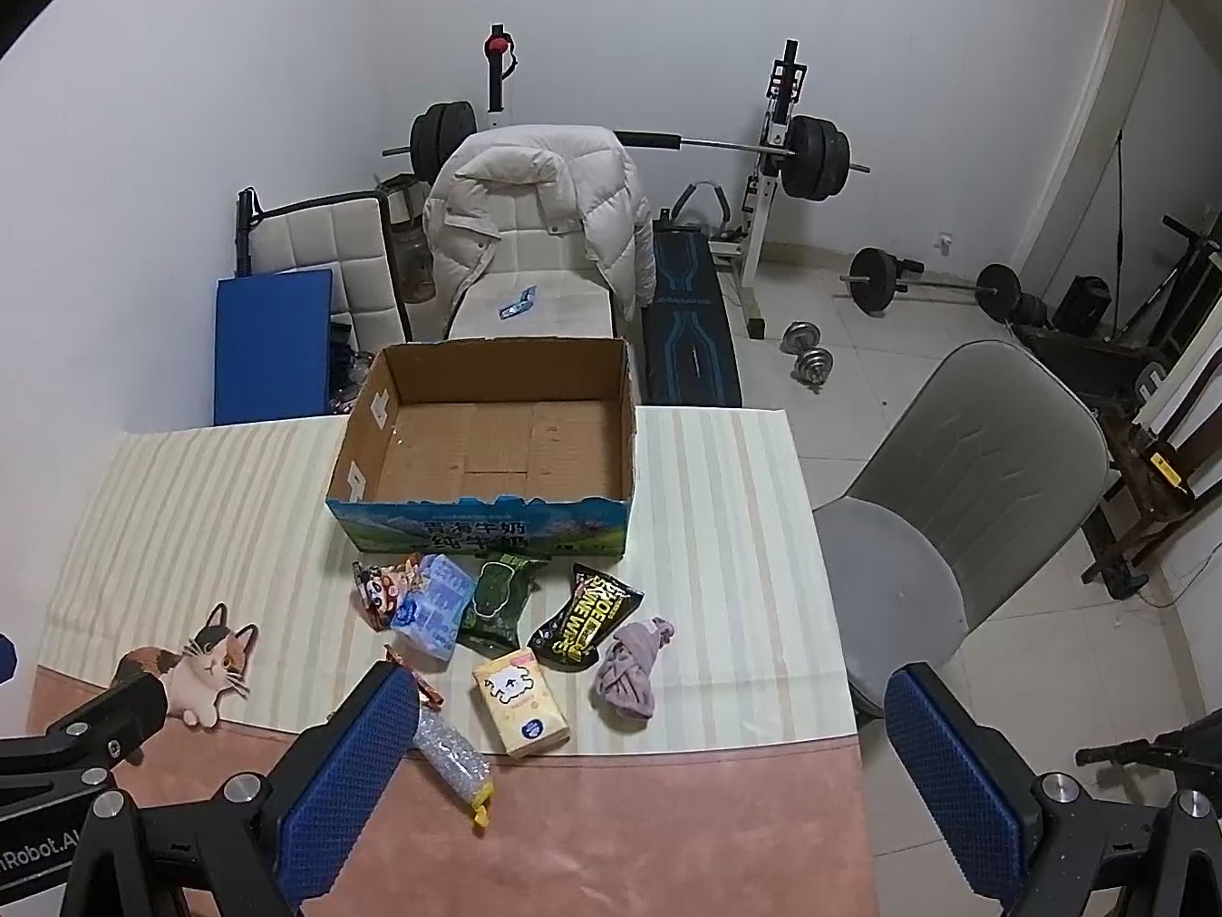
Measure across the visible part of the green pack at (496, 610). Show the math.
Actual span ≈ 10.0 cm
Endpoints: (485, 647), (513, 555)
Span in pixels = √((513 − 485)² + (647 − 555)²) = 96 px
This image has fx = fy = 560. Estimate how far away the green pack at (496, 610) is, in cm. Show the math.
Depth = focal length × actual span / span in pixels = 560 × 10.0 / 96 = 58.3 cm
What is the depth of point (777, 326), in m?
2.027
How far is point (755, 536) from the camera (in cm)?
66.4
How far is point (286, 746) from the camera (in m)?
0.465
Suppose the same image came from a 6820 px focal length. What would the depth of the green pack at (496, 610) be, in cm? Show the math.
Depth = focal length × actual span / span in pixels = 6820 × 10.0 / 96 = 710.4 cm
